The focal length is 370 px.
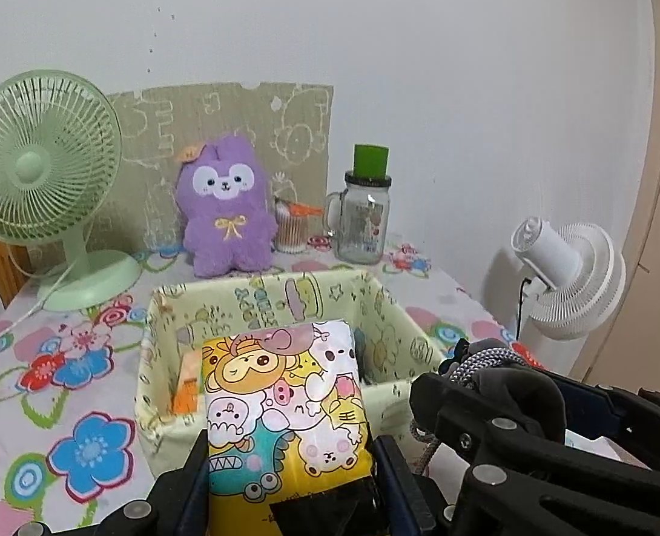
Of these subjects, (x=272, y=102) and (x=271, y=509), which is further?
(x=272, y=102)

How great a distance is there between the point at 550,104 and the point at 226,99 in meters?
0.73

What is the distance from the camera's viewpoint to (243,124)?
0.58m

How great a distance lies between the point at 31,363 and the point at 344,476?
41.0cm

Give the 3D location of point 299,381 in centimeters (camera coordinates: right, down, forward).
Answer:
(-0.9, 3.3, 10.6)

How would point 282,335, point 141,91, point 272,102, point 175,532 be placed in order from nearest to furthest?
point 175,532, point 282,335, point 141,91, point 272,102

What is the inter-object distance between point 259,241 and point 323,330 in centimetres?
42.8

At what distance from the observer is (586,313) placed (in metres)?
0.63

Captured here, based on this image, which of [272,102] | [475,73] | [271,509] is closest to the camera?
[271,509]

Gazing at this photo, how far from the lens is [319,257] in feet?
1.99

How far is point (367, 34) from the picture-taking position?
56.7cm

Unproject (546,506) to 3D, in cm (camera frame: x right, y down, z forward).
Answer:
(4.0, 3.8, 4.7)

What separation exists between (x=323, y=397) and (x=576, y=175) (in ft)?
3.48

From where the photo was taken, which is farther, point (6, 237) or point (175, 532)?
point (6, 237)

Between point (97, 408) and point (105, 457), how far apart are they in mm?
63

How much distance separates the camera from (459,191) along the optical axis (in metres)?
0.76

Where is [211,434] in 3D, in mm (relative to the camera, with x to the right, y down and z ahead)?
(-33, 45, 92)

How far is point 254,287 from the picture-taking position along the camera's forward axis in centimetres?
31.1

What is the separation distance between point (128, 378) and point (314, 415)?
29.7cm

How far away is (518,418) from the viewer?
0.09 metres

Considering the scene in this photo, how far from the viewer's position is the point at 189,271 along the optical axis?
53.4 cm

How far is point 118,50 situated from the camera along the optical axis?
45.0 centimetres

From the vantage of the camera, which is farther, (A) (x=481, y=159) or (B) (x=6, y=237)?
(A) (x=481, y=159)
